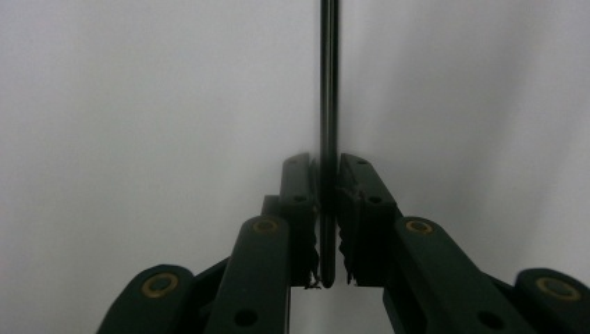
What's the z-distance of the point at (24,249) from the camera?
11.1 cm, roughly.

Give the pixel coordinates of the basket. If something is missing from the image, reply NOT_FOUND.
NOT_FOUND

